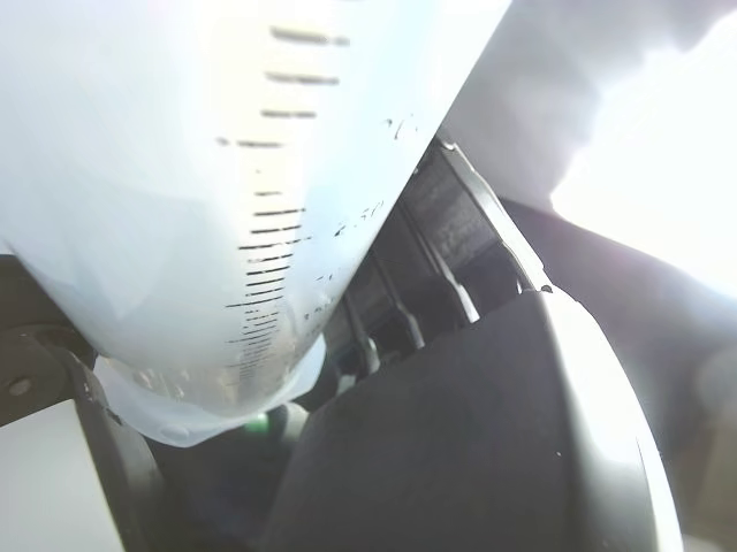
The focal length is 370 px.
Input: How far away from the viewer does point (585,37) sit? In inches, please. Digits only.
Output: 12.1
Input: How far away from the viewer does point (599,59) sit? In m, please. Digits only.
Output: 0.317
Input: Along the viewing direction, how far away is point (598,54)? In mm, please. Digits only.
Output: 314
